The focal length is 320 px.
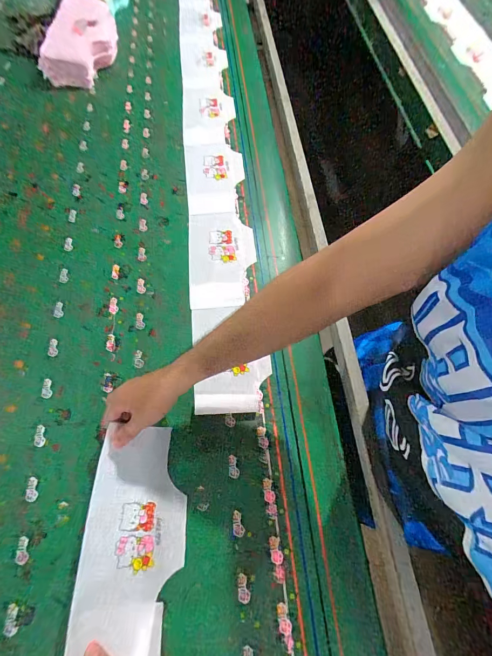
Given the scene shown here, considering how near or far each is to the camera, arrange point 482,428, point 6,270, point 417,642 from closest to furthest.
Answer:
point 482,428, point 417,642, point 6,270

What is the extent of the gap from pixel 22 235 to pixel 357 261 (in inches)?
28.14

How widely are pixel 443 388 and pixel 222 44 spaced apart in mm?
1312

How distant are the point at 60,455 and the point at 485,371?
0.57 m

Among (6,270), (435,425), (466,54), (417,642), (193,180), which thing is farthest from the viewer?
(466,54)

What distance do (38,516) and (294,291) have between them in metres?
0.49

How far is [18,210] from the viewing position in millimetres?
728

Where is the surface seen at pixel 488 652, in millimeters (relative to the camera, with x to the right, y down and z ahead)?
(295, 394, 388)

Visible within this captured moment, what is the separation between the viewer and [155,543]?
45.5cm

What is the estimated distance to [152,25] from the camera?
46.82 inches

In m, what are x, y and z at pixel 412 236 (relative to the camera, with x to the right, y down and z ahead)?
(0.150, -0.082, 0.287)

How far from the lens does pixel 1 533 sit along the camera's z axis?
0.46 metres

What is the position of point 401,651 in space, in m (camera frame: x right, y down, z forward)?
(0.199, 0.415, 0.408)

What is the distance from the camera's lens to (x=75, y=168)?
783mm

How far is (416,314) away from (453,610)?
0.41m

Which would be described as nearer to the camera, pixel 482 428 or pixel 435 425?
pixel 482 428

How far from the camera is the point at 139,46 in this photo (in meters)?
1.10

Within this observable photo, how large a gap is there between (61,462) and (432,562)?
56.8cm

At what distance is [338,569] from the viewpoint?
46.3cm

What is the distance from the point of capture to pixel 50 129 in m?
0.84

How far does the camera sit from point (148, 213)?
2.372 feet

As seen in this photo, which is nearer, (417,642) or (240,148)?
(417,642)
